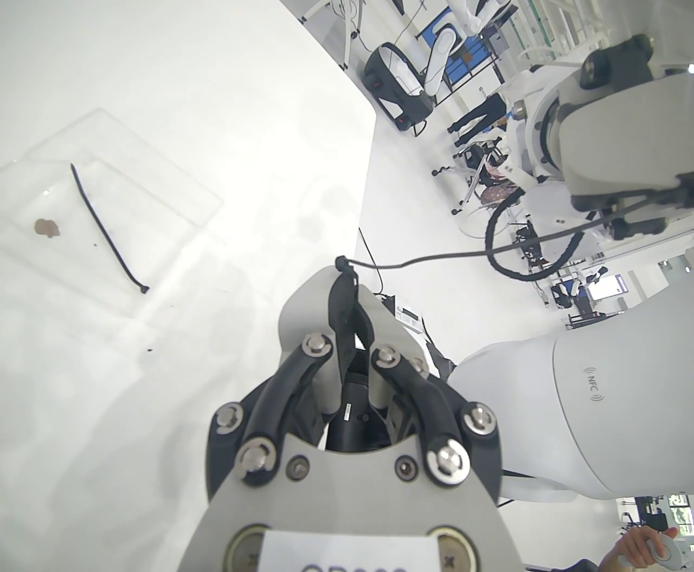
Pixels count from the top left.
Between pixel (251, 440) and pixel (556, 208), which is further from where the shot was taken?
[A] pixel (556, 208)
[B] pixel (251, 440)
A
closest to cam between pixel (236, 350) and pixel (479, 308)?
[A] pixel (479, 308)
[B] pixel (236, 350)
B
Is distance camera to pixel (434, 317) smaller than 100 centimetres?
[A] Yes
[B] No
B
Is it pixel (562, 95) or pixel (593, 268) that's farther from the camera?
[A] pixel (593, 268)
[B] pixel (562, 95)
A
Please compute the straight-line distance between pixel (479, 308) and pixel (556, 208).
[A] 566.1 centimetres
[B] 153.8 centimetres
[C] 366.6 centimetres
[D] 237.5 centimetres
D
